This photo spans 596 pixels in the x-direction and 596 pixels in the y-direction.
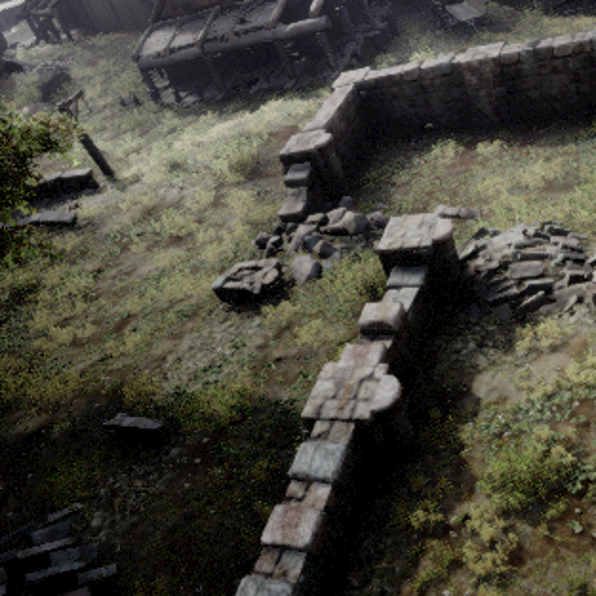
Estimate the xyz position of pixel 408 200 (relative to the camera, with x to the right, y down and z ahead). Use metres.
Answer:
(3.44, -2.97, 18.40)

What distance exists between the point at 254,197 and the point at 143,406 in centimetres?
1007

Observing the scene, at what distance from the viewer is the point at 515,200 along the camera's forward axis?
16354mm

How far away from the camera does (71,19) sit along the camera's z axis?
54.5 m

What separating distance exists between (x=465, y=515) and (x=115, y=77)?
38.3 m

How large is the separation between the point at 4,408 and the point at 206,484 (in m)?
6.93

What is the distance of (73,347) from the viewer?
17.7 metres

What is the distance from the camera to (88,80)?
135ft

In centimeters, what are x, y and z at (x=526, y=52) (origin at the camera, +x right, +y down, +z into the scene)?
(745, -799, 1903)

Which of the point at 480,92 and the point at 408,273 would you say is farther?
the point at 480,92

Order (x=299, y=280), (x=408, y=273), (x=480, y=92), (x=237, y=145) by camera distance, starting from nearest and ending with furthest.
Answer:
1. (x=408, y=273)
2. (x=299, y=280)
3. (x=480, y=92)
4. (x=237, y=145)

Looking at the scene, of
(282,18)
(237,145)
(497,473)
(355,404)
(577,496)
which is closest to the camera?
(577,496)

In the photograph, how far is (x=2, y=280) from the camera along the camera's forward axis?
20.8 meters

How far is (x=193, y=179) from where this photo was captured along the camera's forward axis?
23.8 metres

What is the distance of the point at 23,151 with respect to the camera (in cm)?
1409

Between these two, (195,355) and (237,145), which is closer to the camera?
(195,355)

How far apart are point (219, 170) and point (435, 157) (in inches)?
328

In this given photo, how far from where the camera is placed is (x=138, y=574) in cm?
1083

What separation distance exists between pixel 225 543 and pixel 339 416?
118 inches

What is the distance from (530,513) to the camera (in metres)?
8.56

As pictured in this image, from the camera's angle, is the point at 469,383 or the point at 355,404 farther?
the point at 469,383

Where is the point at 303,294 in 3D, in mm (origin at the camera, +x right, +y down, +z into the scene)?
(242, -98, 16032)

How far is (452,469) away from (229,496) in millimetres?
4180
